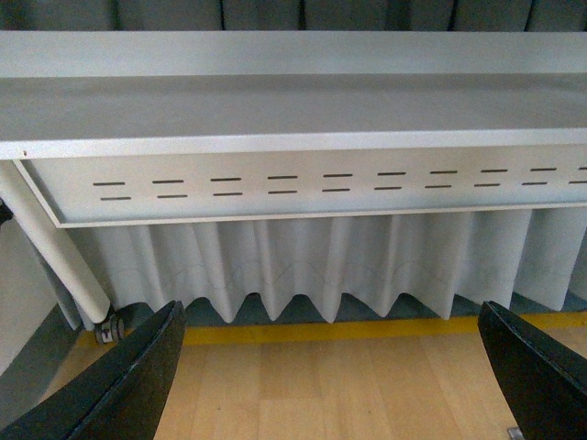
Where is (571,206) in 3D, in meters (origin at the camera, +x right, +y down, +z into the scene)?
(0.533, -0.036, 0.694)

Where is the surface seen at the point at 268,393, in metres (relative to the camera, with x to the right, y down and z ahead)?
(-0.049, 0.329, 0.713)

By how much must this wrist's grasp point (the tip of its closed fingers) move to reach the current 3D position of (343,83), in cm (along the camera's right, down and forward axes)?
(6.3, -22.4, 42.0)

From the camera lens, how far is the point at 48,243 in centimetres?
55.3

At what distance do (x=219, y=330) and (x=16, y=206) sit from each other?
1.538ft

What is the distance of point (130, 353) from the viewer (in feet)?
0.250

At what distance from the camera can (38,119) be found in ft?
1.415

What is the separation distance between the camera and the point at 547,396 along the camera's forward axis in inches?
2.96

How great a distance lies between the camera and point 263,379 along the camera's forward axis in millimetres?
736

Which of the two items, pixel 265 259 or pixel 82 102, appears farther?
pixel 265 259

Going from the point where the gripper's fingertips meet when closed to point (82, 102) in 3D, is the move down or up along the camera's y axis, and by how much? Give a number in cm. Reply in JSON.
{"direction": "up", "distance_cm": 17.8}

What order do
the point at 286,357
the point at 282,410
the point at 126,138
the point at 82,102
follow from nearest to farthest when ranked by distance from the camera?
the point at 126,138 < the point at 82,102 < the point at 282,410 < the point at 286,357

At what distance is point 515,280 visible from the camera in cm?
83.0

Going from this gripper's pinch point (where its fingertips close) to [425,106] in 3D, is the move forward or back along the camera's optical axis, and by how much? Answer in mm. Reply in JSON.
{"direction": "forward", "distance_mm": 381}

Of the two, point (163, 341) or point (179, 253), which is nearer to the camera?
point (163, 341)

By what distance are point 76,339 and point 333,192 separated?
636 mm

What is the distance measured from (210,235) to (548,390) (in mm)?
658

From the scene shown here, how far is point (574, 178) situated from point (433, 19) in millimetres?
375

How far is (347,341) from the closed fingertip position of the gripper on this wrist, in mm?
749

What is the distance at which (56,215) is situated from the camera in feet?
1.844

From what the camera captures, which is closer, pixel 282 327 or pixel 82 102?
pixel 82 102

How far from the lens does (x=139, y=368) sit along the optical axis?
0.248ft

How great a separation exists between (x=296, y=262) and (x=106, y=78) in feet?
1.551

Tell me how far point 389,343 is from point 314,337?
164mm

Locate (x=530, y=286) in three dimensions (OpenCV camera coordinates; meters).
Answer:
(0.527, 0.136, 0.805)

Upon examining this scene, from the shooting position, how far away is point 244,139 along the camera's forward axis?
16.00 inches

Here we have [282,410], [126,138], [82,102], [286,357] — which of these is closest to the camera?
[126,138]
